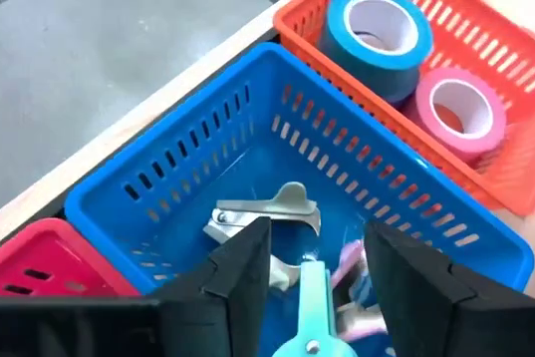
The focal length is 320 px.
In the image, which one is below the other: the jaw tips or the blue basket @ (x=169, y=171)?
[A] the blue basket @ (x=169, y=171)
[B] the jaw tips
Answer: [B] the jaw tips
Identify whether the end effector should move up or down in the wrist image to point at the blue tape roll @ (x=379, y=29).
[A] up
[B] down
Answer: [A] up
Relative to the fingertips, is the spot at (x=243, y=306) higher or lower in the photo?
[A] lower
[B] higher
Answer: [A] lower
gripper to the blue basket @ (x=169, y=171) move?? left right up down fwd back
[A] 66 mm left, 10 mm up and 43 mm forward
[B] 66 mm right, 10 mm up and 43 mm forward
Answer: [A] 66 mm left, 10 mm up and 43 mm forward
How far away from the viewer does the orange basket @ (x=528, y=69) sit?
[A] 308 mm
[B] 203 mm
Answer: [B] 203 mm
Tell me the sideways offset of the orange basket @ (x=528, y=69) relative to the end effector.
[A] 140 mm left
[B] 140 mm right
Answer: [B] 140 mm right
